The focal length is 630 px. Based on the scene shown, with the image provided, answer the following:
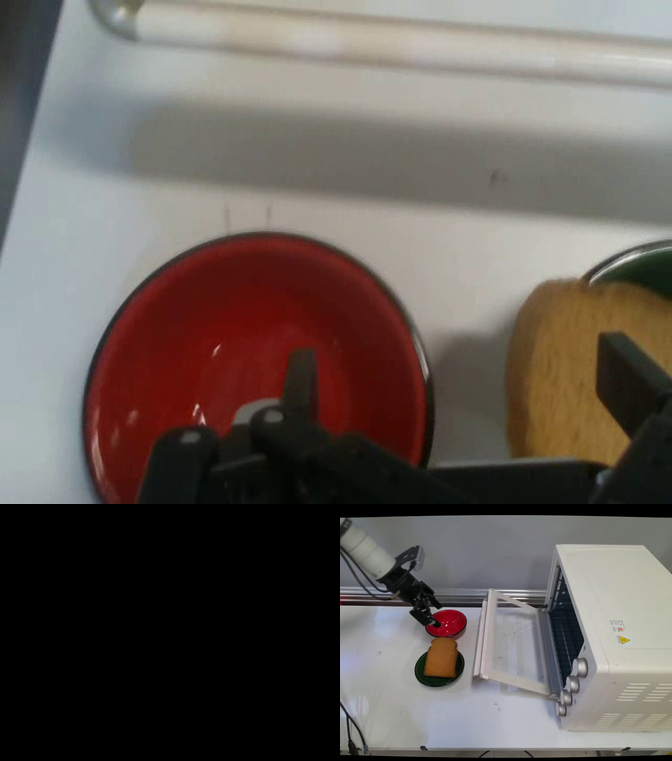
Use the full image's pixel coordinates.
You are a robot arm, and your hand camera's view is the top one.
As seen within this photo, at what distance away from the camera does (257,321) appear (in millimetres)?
339

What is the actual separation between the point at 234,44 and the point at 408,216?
0.145 meters

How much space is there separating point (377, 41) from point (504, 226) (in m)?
0.147

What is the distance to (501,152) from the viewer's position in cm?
36.8

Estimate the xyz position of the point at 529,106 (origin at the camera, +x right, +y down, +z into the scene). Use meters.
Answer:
(0.113, -0.085, 0.374)

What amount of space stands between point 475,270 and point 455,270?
1.1cm

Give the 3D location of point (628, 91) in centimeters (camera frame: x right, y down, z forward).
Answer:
(17.1, -9.4, 37.6)

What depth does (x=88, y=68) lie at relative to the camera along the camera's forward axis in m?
0.381

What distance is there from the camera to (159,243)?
357 millimetres

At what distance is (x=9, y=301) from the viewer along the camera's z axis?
0.351m

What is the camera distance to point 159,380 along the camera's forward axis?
1.068 feet

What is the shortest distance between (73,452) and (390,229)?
0.676 feet

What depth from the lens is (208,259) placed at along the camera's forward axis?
0.309 meters

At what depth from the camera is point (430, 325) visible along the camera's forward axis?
1.139ft

